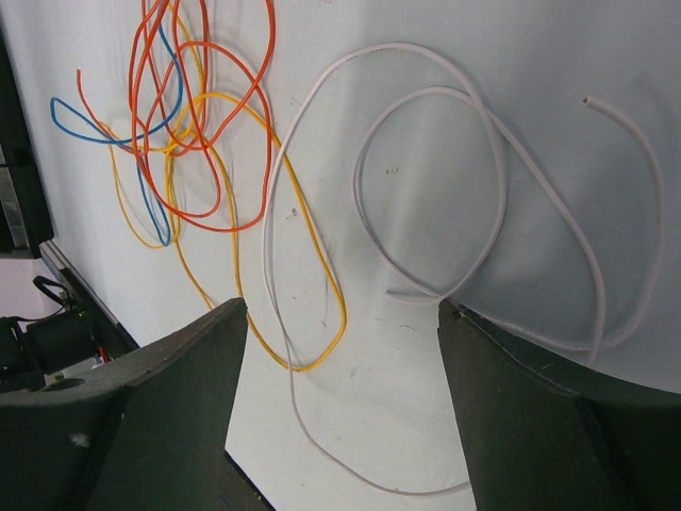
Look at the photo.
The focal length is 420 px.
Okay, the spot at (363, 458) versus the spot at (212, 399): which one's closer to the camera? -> spot at (212, 399)
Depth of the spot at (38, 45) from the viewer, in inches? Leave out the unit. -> 14.3
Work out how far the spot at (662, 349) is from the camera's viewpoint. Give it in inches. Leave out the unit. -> 4.2
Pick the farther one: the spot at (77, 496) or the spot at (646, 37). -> spot at (646, 37)
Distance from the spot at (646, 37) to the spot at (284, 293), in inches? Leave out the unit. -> 6.8
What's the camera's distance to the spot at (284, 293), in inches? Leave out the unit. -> 8.5
